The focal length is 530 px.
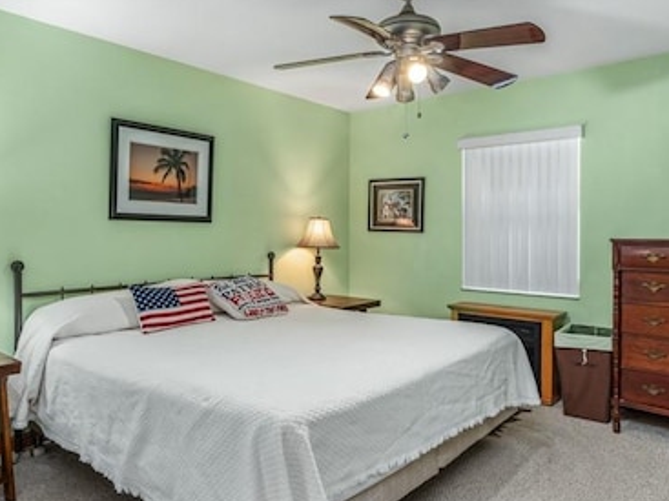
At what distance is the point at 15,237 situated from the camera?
10.2 ft

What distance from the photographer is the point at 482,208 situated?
4.67 m

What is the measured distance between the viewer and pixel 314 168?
202 inches

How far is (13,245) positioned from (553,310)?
3.84m

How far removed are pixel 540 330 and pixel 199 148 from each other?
2.95 meters

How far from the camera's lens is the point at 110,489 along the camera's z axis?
2670mm

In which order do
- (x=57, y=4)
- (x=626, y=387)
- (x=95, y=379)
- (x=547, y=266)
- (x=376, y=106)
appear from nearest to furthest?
(x=95, y=379)
(x=57, y=4)
(x=626, y=387)
(x=547, y=266)
(x=376, y=106)

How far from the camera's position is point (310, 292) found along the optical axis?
5.19 meters

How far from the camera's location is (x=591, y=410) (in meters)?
3.72

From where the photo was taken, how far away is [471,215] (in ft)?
15.5

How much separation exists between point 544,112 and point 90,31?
11.2 ft

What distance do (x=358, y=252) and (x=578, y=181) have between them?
2239mm

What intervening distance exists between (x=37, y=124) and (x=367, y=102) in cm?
296

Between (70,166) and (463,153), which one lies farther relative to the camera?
(463,153)

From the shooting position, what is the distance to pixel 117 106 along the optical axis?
11.8 feet

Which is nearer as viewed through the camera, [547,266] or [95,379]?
[95,379]

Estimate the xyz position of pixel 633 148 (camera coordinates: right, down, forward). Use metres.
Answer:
(2.18, -0.75, 3.90)

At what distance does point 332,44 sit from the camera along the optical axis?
11.5 feet

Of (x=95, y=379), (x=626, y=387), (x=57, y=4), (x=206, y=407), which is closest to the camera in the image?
(x=206, y=407)

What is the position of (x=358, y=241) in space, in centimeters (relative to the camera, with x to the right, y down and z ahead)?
(24, -10, 554)

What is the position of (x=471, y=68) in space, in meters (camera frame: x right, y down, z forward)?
(0.72, -0.96, 2.78)

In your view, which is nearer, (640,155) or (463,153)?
(640,155)

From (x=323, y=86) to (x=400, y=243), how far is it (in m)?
1.68
